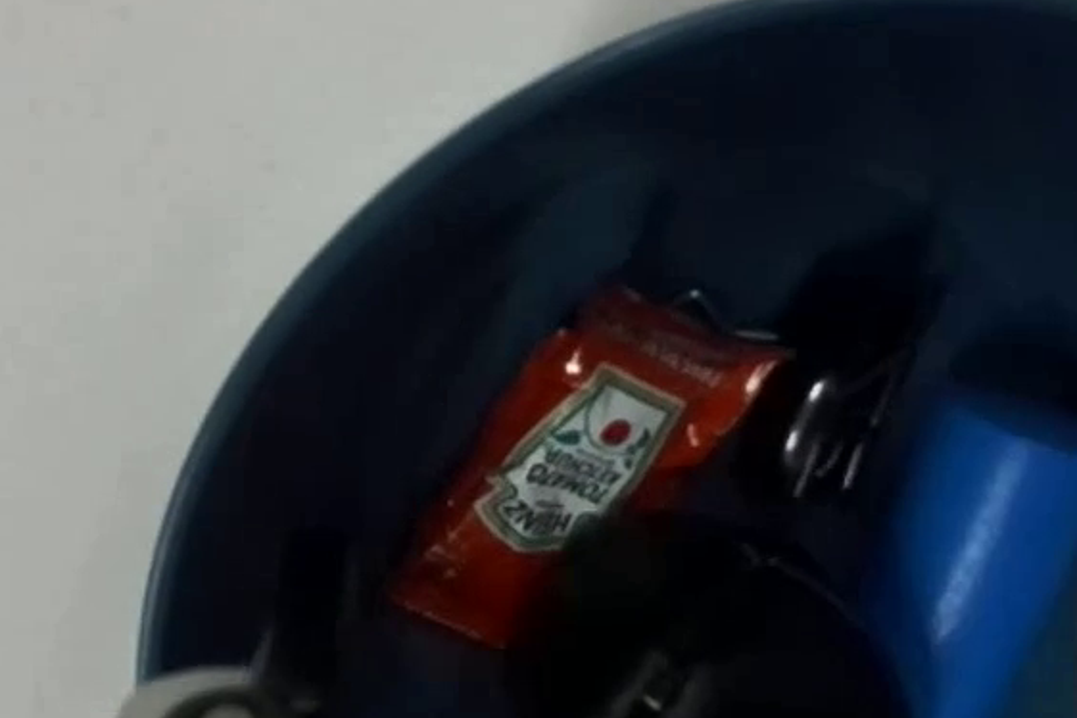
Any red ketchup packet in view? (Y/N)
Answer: Y
